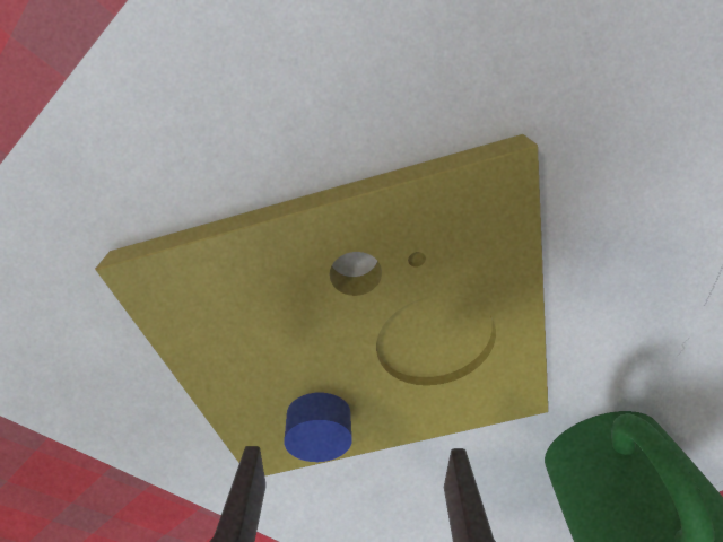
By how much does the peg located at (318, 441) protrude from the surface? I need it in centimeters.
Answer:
1.4 centimetres
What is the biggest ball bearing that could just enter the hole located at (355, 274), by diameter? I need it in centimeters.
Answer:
1.9 centimetres
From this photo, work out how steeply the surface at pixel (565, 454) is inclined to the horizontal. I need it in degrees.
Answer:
85°
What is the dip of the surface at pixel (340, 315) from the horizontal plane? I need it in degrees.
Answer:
0°
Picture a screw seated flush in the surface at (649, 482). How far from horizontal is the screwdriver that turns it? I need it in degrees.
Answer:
3°
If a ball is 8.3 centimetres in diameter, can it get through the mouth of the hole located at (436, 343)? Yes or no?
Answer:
no
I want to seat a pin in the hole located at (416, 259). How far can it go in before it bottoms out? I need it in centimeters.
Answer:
0.3 centimetres
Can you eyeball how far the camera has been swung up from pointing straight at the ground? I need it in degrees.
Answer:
33°
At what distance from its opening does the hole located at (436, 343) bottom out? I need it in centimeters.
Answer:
0.5 centimetres
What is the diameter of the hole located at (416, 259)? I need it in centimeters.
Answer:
0.6 centimetres
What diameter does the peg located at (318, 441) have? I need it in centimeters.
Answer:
2.9 centimetres
